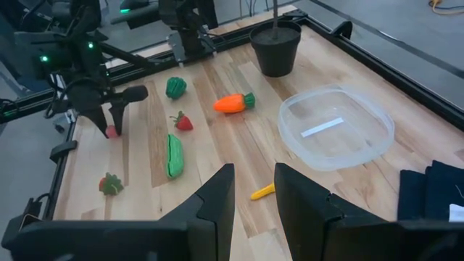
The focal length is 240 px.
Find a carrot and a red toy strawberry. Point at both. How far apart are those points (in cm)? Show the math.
Carrot: at (233, 104), depth: about 50.6 cm
Red toy strawberry: at (184, 125), depth: about 50.6 cm
Offset across the image: about 11.4 cm
Depth offset = 50.6 - 50.6 = 0.0 cm
Straight-line distance = sqrt(offset across the image^2 + depth offset^2) = sqrt(11.4^2 + 0.0^2) = 11.4 cm
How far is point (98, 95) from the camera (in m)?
0.46
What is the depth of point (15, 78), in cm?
159.8
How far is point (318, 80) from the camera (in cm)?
55.8
